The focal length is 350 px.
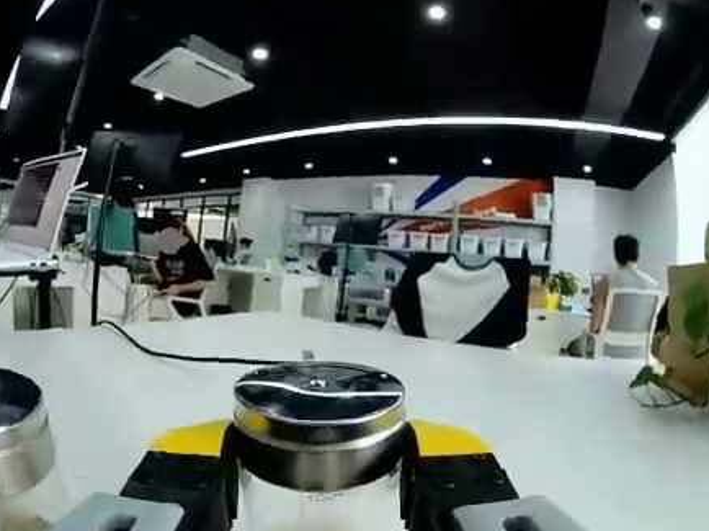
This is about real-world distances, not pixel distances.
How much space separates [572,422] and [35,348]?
780 millimetres

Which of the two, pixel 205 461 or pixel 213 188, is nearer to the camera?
pixel 205 461

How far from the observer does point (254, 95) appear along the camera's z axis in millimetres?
3745

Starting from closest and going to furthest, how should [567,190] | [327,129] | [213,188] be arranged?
[327,129] → [567,190] → [213,188]

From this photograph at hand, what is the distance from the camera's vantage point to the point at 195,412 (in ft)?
1.05

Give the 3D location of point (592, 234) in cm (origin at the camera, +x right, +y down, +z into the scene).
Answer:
(329.4, -42.9, 393.5)

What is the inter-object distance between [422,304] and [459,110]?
3.52 metres

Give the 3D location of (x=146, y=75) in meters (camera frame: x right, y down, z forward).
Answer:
(-1.864, -1.774, 2.403)

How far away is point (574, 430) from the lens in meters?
0.34

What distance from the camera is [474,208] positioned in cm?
486.6

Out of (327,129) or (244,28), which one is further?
(327,129)

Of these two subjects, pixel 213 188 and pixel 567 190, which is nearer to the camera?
pixel 567 190

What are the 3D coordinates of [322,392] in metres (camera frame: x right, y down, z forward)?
(-0.009, 0.038, 0.097)

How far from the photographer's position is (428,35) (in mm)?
2498

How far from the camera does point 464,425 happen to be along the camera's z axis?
369mm

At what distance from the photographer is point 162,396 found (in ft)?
1.10

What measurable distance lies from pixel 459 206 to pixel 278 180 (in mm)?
3002

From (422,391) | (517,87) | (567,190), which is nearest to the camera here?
(422,391)

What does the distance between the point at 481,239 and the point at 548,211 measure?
1.07m

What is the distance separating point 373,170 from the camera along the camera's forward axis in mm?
5567

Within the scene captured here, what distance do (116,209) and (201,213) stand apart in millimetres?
3938

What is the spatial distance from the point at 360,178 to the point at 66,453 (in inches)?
220.89

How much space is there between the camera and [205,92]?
2.87 metres
